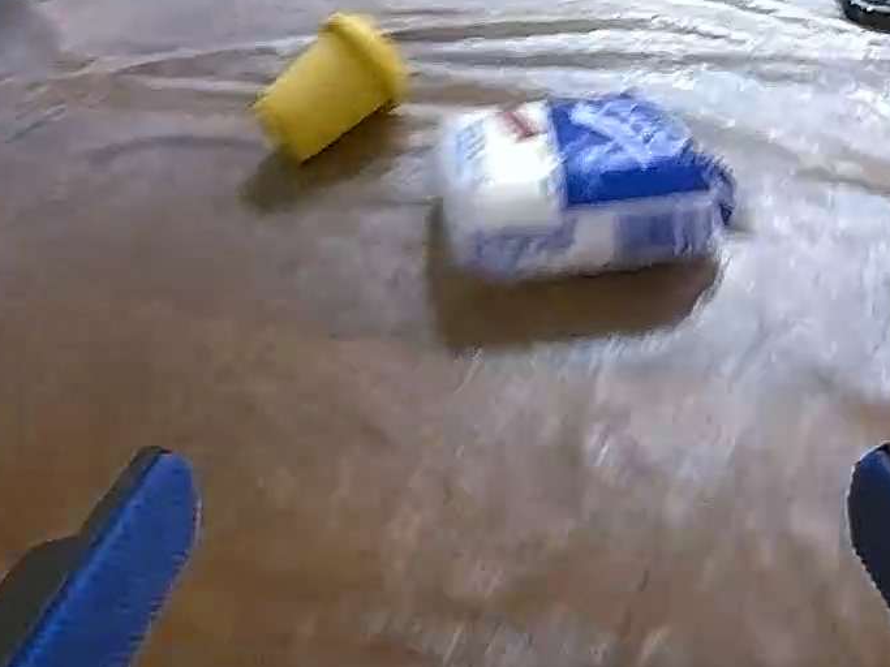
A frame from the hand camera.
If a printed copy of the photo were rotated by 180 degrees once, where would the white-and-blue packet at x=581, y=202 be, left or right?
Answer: left
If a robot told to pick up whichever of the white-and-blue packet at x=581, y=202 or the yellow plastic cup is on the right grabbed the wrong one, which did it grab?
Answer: the yellow plastic cup
